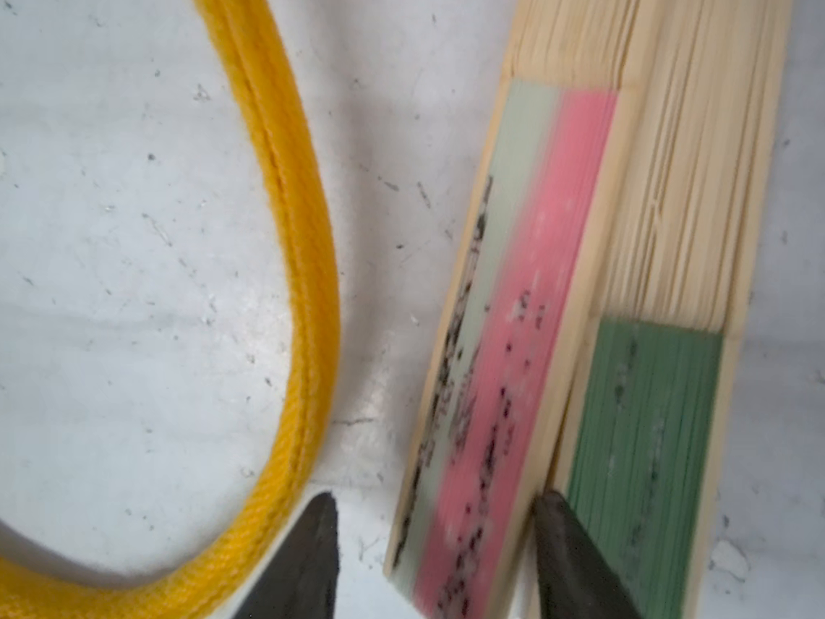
Measuring horizontal pixel position from the image's left edge, is the green fan at (648, 408) nearer to that edge than the yellow handle at (288, 184)?
=> no
Splitting the image with a vertical line between the yellow handle at (288, 184) and the pink fan at (512, 334), is the yellow handle at (288, 184) in the left or right part?
=> left
If this camera image were flipped horizontally twice, which side of the green fan at (648, 408) would the pink fan at (512, 334) be on: right or left?
=> left
Compared with the yellow handle at (288, 184), does the pink fan at (512, 334) have more room between it and the photo's bottom edge?
=> no
